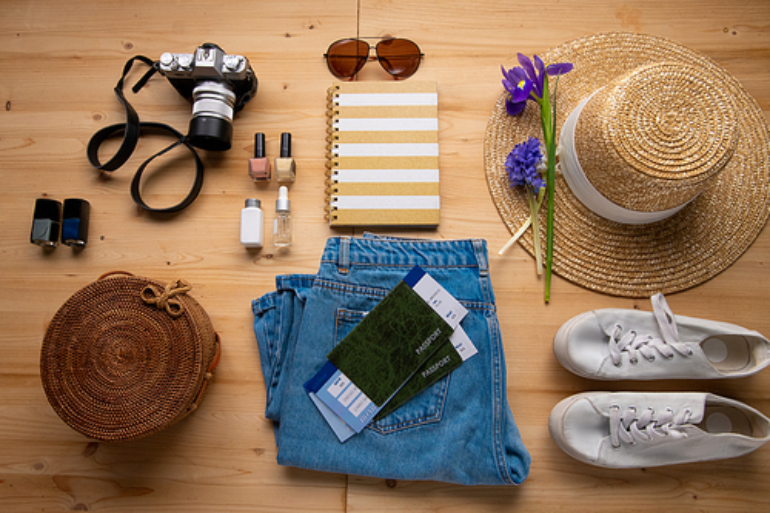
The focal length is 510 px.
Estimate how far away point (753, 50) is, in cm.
63.4
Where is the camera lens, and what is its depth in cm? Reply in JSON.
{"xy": [211, 116], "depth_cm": 58.4}
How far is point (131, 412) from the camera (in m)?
0.501
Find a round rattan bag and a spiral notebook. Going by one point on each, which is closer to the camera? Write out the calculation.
Round rattan bag: pixel (128, 356), depth ≈ 50.8 cm
Spiral notebook: pixel (384, 154), depth ≈ 61.0 cm
Depths: 50.8 < 61.0
Closer to the camera: round rattan bag
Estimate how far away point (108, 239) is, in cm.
61.8
